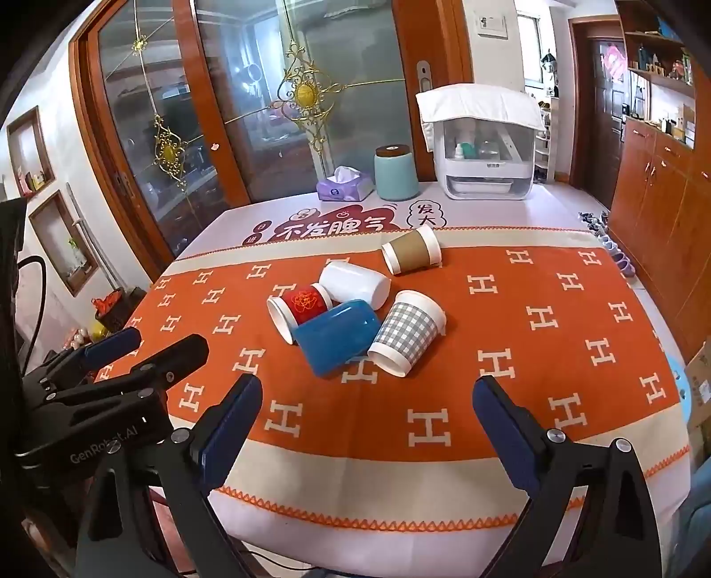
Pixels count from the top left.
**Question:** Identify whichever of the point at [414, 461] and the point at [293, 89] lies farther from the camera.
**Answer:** the point at [293, 89]

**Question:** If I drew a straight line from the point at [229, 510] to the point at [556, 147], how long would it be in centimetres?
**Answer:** 383.6 centimeters

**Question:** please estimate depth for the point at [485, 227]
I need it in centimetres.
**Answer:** 54.9 centimeters

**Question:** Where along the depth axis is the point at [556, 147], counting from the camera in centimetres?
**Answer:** 227.5 centimeters

